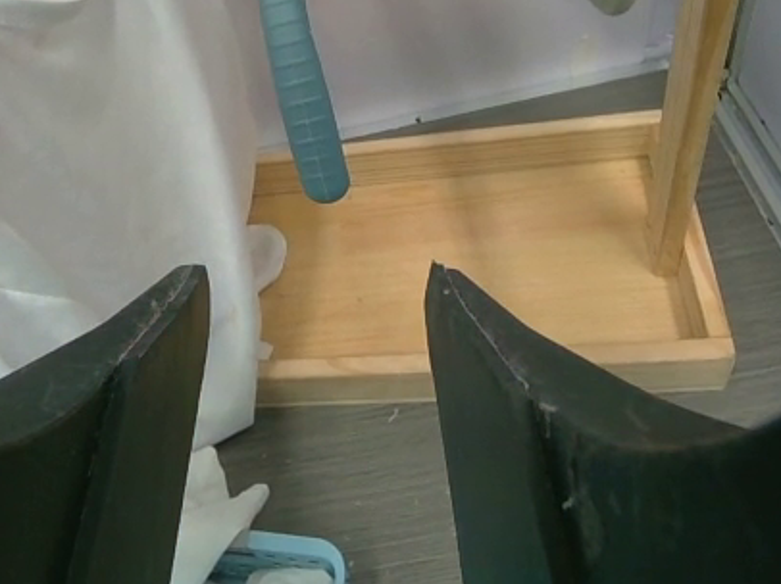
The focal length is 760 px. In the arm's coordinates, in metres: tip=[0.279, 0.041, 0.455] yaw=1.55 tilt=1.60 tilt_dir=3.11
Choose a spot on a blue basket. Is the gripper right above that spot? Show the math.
Blue basket: pixel (270, 550)
Where the gripper would land: below the image
Offset right in the image ≈ -0.126 m
Offset up in the image ≈ 0.061 m
Image right, in the arm's axes = (cos(yaw), sin(yaw)) = (cos(1.55), sin(1.55)) = (0.021, 1.000)
Image up, in the arm's axes = (-sin(yaw), cos(yaw)) = (-1.000, 0.021)
Move = offset right · image right + offset up · image up = -0.126 · (0.021, 1.000) + 0.061 · (-1.000, 0.021) = (-0.064, -0.125) m
Goal = tip + move = (0.279, 0.041) + (-0.064, -0.125) = (0.215, -0.084) m
Distance to move = √((-0.064)² + (-0.125)²) = 0.140 m
Lined up (within 0.02 m)? 0.140 ≥ 0.02, so no
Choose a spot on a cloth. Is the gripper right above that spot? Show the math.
Cloth: pixel (39, 150)
Where the gripper would land: below the image
Offset right in the image ≈ -0.168 m
Offset up in the image ≈ 0.175 m
Image right, in the arm's axes = (cos(yaw), sin(yaw)) = (cos(1.55), sin(1.55)) = (0.021, 1.000)
Image up, in the arm's axes = (-sin(yaw), cos(yaw)) = (-1.000, 0.021)
Move = offset right · image right + offset up · image up = -0.168 · (0.021, 1.000) + 0.175 · (-1.000, 0.021) = (-0.179, -0.164) m
Goal = tip + move = (0.279, 0.041) + (-0.179, -0.164) = (0.100, -0.123) m
Distance to move = √((-0.179)² + (-0.164)²) = 0.243 m
Lined up (within 0.02 m)? 0.243 ≥ 0.02, so no
